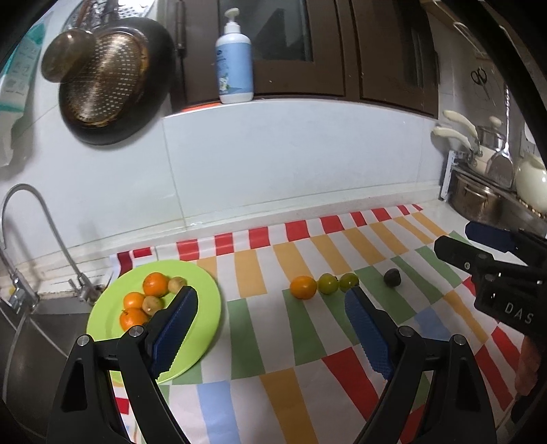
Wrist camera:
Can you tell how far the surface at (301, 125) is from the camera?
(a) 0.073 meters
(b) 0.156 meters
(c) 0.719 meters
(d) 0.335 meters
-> (d) 0.335 meters
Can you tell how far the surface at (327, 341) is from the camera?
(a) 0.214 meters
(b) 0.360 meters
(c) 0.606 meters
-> (a) 0.214 meters
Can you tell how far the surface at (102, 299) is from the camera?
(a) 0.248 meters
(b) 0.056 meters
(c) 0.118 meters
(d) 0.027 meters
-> (a) 0.248 meters
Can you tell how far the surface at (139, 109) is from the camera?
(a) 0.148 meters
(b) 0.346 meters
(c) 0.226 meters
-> (c) 0.226 meters
